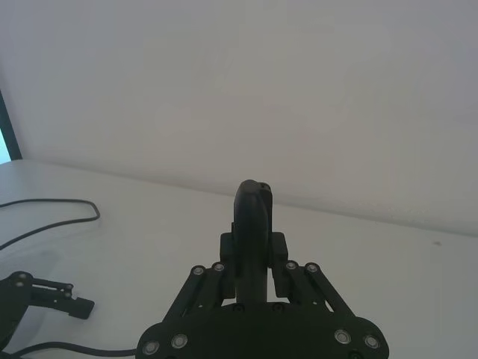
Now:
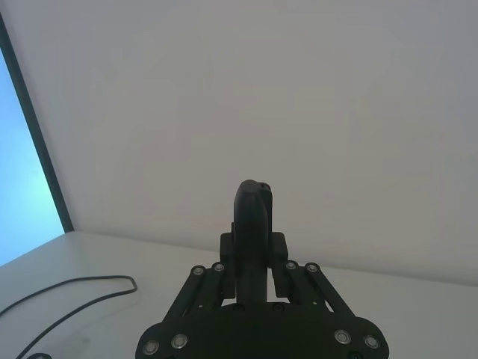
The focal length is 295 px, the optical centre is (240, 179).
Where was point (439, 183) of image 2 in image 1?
[391, 135]
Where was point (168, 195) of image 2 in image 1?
[132, 127]
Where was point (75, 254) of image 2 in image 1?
[26, 180]
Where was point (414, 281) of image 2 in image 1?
[357, 221]
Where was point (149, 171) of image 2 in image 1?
[114, 100]
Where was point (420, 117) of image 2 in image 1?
[386, 70]
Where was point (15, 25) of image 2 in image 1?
out of view
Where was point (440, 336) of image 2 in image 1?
[372, 260]
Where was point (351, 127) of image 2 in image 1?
[323, 73]
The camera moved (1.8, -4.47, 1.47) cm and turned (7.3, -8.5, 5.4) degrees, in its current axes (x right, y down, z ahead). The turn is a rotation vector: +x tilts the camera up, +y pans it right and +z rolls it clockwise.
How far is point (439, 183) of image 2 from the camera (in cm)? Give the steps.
In image 1: (391, 135)
Lens distortion: small
Corrected for the turn = (391, 135) rotated by (-7.3, 8.5, -5.4) degrees = (445, 153)
Disparity in y = 153 - 183 = -30 px
Pixels from centre = 153 - 179 = -26 px
Depth = (focal length × move down - pixels from centre × move ahead) / disparity = (295 × (-4.47) - (-26) × 1.47) / (-30) = (-1318.65 - (-38.22)) / (-30) = -1280.43 / (-30) = 42.7 cm
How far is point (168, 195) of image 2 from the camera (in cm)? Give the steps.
In image 1: (132, 127)
Lens distortion: small
Corrected for the turn = (132, 127) rotated by (-7.3, 8.5, -5.4) degrees = (178, 174)
Disparity in y = 174 - 195 = -21 px
Pixels from centre = 174 - 179 = -5 px
Depth = (focal length × move down - pixels from centre × move ahead) / disparity = (295 × (-4.47) - (-5) × 1.47) / (-21) = (-1318.65 - (-7.35)) / (-21) = -1311.3 / (-21) = 62.4 cm
